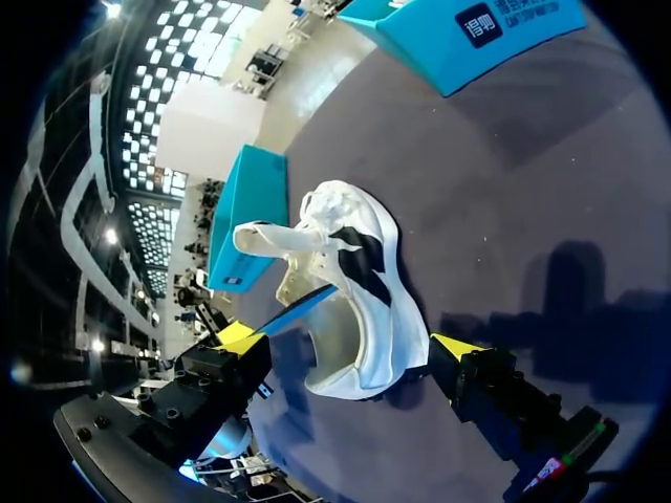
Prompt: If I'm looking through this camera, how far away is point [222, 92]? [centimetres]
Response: approx. 381.7 centimetres

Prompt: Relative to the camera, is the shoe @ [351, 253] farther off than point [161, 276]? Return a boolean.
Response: false

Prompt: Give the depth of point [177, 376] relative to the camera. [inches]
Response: approx. 2.2 inches

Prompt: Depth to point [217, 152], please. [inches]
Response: approx. 173.0 inches

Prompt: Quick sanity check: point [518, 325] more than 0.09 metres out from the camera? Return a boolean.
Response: true

